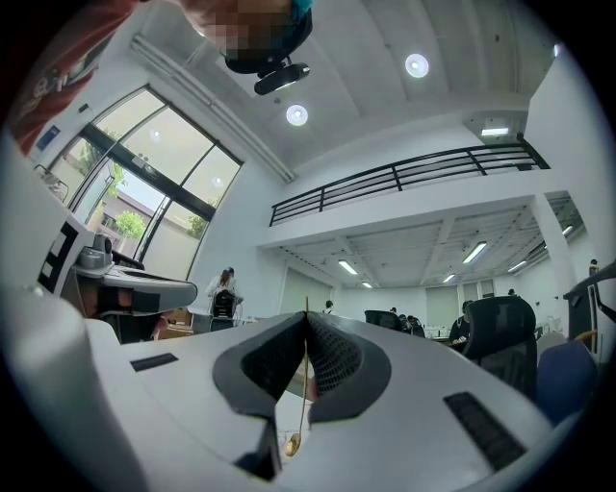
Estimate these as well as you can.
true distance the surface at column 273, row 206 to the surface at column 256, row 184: 0.74 meters.
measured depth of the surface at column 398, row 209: 1.77 meters.
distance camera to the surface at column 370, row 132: 2.86 meters.
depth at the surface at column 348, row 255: 3.64 meters.
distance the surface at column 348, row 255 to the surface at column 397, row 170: 2.23 meters.
